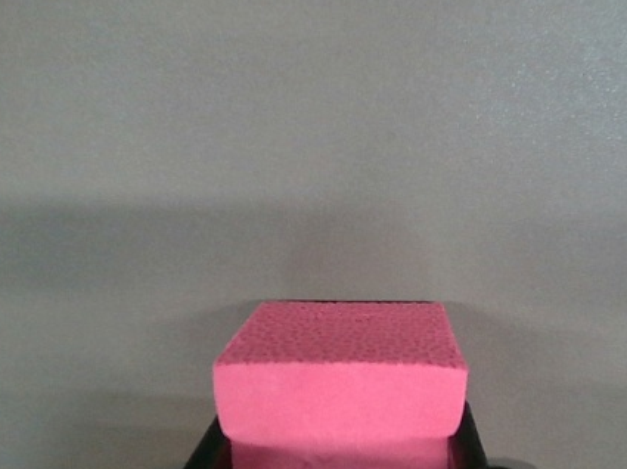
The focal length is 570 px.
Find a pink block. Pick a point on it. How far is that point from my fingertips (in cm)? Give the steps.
Where the fingertips would meet: at (344, 428), depth ~ 16.4 cm
Pink block: at (341, 394), depth ~ 13.2 cm
Ahead = object depth - fingertip depth = 13.2 - 16.4 = -3.2 cm
Right of the fingertips ~ 0.1 cm
Down from the fingertips ~ -2.0 cm
Total distance = sqrt(ahead**2 + right**2 + down**2) = sqrt((-3.2)**2 + 0.1**2 + (-2.0)**2) = 3.8 cm
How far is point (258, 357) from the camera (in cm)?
13.3
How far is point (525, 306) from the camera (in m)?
0.20
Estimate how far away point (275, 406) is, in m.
0.13
